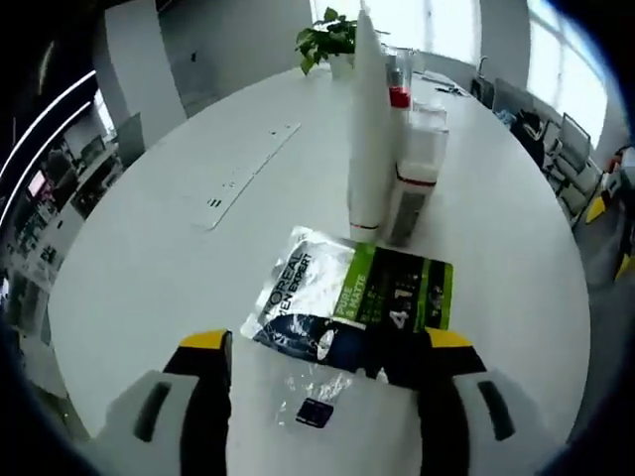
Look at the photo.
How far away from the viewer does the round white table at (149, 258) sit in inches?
Estimated at 8.0 inches.
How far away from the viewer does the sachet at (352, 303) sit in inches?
Estimated at 6.0 inches.
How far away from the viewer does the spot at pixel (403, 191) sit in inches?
Estimated at 5.0 inches.
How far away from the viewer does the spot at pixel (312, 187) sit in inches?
Estimated at 9.6 inches.
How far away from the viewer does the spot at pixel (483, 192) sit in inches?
Estimated at 8.7 inches.
